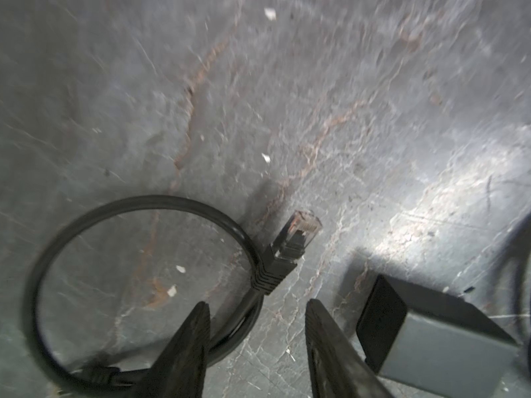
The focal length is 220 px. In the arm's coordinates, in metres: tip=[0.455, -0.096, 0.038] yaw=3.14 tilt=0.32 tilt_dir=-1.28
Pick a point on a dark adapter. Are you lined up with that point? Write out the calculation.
Dark adapter: pixel (428, 331)
Spot straight below the gripper: (258, 295)
Offset right in the picture ≈ 0.072 m
Offset up in the picture ≈ -0.004 m
Picture right, in the arm's axes = (cos(yaw), sin(yaw)) = (cos(3.14), sin(3.14)) = (-1.000, 0.002)
Picture up, in the arm's axes = (-sin(yaw), cos(yaw)) = (-0.002, -1.000)
Move = offset right × picture right + offset up × picture up = 0.072 × (-1.000, 0.002) + (-0.004) × (-0.002, -1.000) = (-0.072, 0.004) m
Goal = tip + move = (0.455, -0.096) + (-0.072, 0.004) = (0.383, -0.092) m
Distance to move = √((-0.072)² + 0.004²) = 0.072 m
Lined up (within 0.02 m)? 0.072 ≥ 0.02, so no
